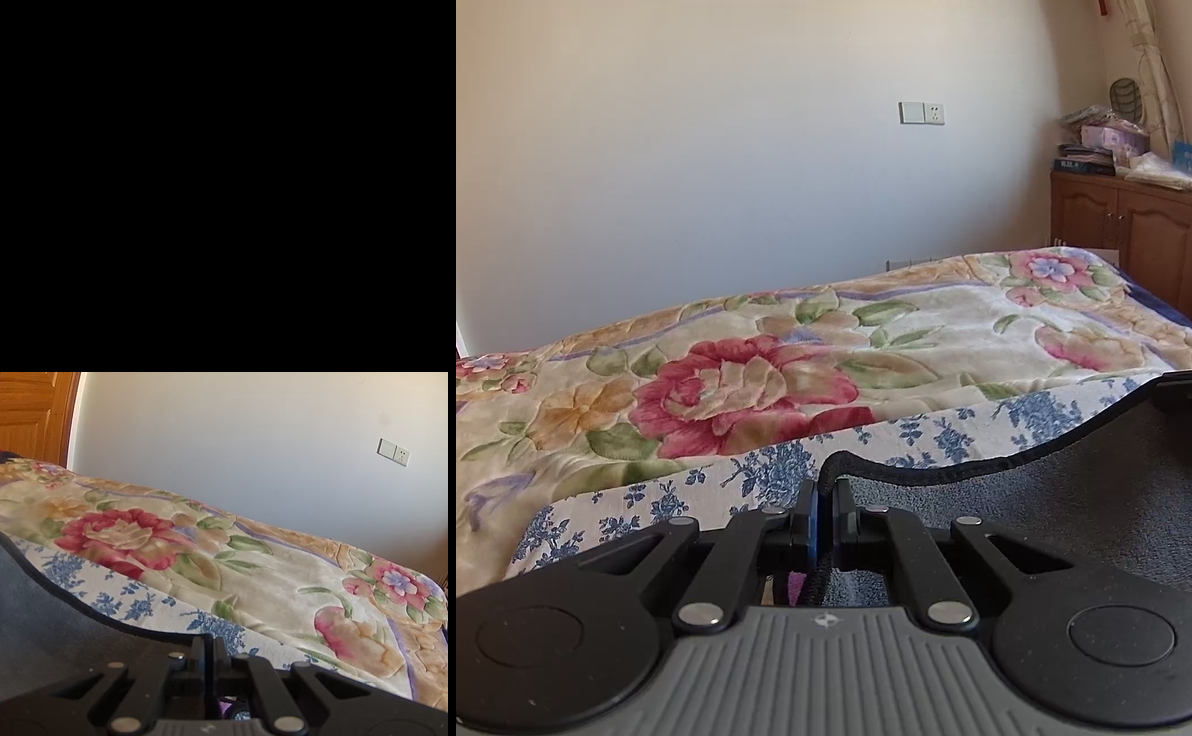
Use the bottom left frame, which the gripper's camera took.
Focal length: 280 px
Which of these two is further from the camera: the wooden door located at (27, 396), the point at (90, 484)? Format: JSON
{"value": "wooden door located at (27, 396)"}

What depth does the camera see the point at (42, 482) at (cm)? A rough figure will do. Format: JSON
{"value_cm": 67}

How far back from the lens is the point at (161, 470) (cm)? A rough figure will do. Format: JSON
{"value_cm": 153}

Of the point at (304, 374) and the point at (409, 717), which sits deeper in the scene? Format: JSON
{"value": "point at (304, 374)"}

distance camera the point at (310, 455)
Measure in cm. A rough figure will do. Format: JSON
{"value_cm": 127}

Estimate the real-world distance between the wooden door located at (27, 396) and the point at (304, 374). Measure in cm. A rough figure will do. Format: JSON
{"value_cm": 149}

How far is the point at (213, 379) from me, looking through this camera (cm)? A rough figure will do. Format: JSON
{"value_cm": 127}

